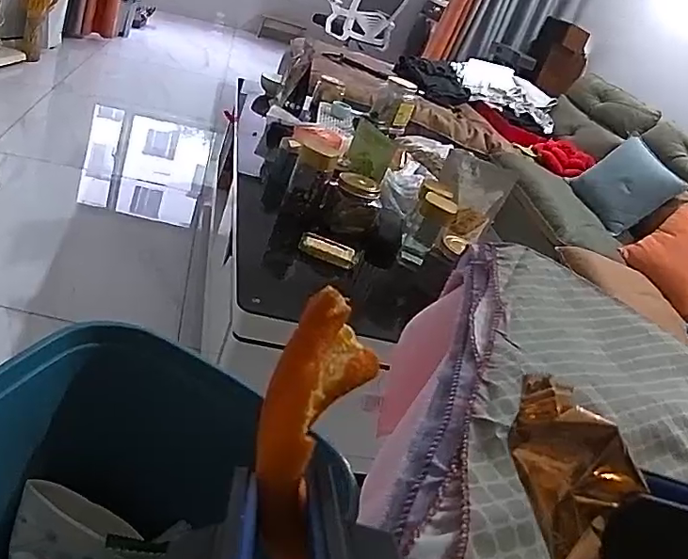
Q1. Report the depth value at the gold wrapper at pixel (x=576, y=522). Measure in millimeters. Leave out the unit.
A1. 136

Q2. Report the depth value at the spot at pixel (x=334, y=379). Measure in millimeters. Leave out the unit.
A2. 133

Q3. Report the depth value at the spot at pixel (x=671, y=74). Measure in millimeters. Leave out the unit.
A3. 2533

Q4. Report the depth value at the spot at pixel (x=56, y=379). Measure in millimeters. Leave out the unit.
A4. 290

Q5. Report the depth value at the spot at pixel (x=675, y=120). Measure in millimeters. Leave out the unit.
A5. 2458

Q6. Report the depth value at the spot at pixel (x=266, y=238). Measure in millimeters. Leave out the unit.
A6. 1020

